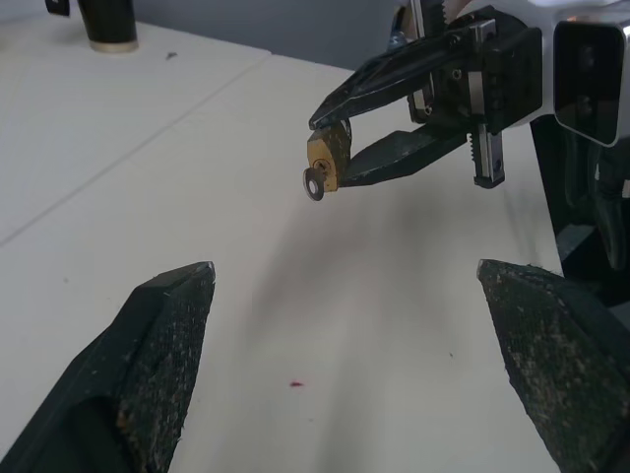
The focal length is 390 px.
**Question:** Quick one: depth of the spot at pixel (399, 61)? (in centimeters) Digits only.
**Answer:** 16.1

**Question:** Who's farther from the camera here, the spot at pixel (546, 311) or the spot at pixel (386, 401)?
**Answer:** spot at pixel (386, 401)

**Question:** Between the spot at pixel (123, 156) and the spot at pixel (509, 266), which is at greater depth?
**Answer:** spot at pixel (123, 156)

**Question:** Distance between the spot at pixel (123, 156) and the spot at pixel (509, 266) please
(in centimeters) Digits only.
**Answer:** 35.6

